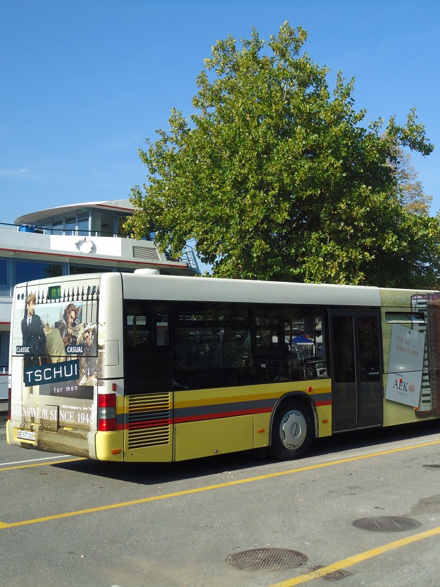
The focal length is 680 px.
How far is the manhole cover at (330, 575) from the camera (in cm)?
543.9
